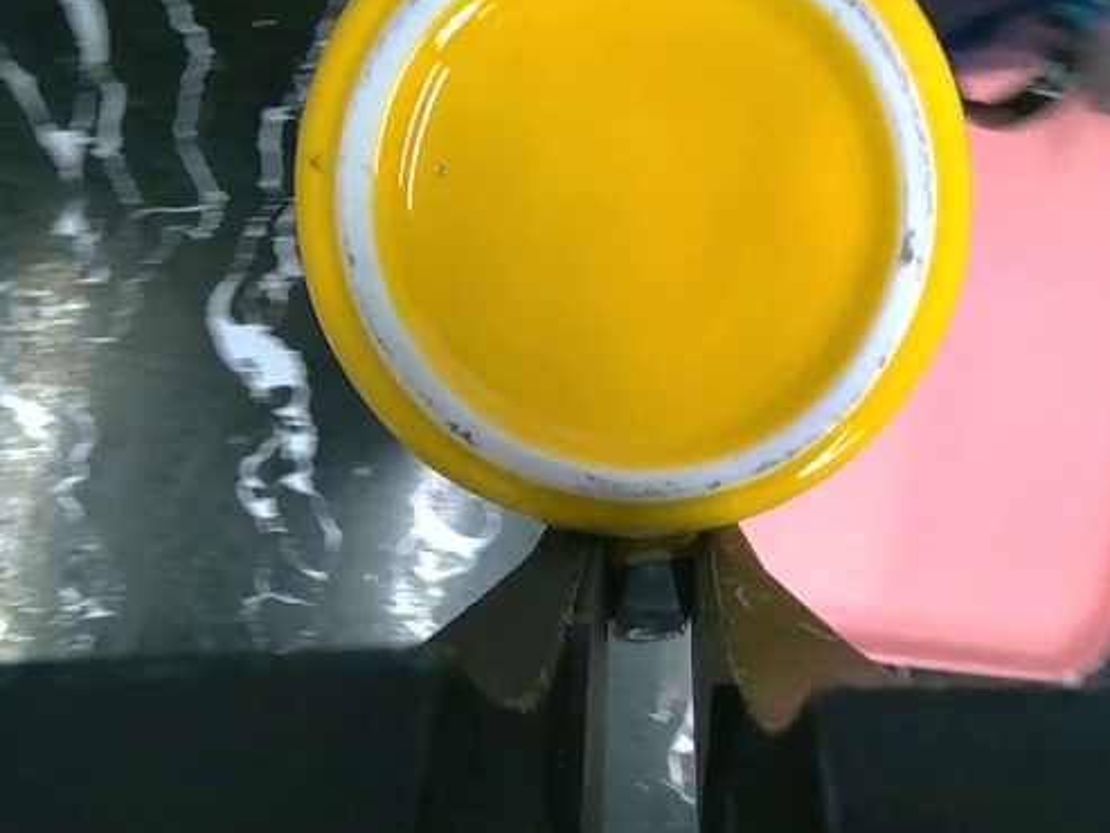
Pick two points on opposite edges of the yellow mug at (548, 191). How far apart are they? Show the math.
Physical span: about 7.6 cm
Opposite edges: (298, 191), (967, 191)
Apparent span = 967 - 298 = 669 px
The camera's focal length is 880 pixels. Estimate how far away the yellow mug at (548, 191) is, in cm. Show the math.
Distance = focal length * physical span / apparent span = 880 * 7.6 / 669 = 10.0 cm
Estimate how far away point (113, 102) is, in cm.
22.5
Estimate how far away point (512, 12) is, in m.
0.096
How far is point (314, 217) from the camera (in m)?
0.098
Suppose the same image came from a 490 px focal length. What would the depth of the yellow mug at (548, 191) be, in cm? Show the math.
Distance = focal length * physical span / apparent span = 490 * 7.6 / 669 = 5.6 cm
